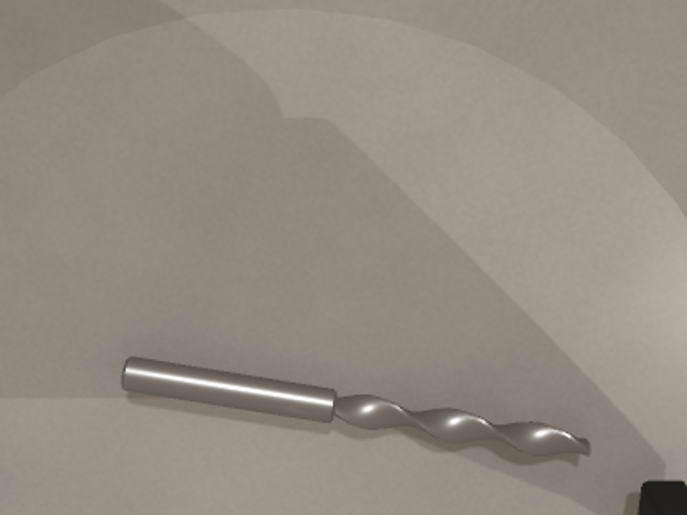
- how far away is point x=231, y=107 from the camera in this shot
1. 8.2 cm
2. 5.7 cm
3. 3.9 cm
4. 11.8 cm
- 4.
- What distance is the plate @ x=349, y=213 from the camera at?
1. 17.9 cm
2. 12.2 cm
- 2.
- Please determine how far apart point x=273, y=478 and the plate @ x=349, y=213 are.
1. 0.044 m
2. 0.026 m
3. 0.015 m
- 1.
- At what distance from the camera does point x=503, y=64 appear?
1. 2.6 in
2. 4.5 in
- 2.
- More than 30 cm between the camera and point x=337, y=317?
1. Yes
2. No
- 2.
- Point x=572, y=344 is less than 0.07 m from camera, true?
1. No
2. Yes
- 1.
